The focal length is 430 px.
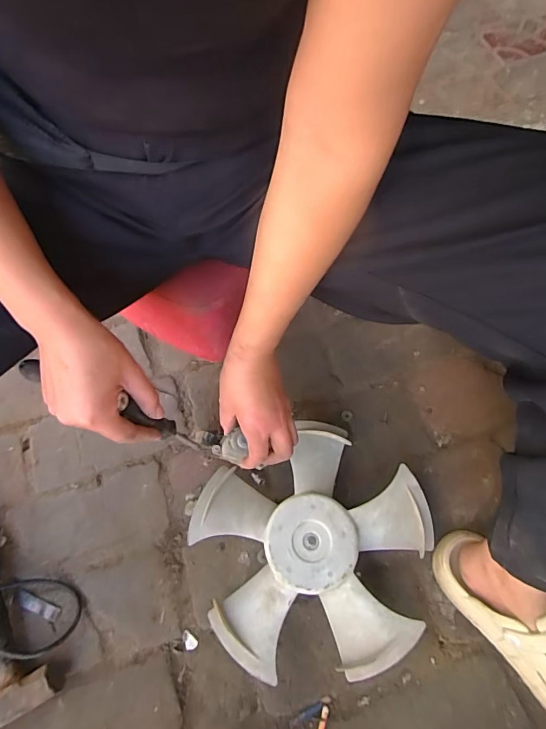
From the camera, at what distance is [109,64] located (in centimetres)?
24.0

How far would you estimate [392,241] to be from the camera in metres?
0.32

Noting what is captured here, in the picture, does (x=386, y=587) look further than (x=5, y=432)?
No

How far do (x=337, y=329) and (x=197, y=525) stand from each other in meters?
0.38

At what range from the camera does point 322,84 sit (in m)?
0.24

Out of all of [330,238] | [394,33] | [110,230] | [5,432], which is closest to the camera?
[394,33]

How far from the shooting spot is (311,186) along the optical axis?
29.9 centimetres

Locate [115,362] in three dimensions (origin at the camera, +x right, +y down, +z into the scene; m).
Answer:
(-0.135, -0.002, 0.368)

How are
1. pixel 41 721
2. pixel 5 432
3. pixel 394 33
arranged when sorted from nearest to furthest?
pixel 394 33 < pixel 41 721 < pixel 5 432

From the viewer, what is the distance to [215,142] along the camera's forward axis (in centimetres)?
31.9

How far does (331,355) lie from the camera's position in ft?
2.32

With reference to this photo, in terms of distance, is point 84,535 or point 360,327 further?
point 360,327

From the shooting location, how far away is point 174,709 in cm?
52.4

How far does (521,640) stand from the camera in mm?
461

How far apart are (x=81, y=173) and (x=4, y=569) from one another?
0.55 meters

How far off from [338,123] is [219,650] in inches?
23.56

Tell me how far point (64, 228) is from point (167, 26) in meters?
0.24

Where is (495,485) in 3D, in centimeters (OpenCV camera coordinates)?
(31.4, 17.0, 60.5)

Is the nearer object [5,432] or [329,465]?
[329,465]

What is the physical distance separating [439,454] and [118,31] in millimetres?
604

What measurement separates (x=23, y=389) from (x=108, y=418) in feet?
1.40

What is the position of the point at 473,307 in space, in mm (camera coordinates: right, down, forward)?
(136, -38, 291)

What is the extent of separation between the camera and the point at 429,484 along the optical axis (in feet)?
1.98
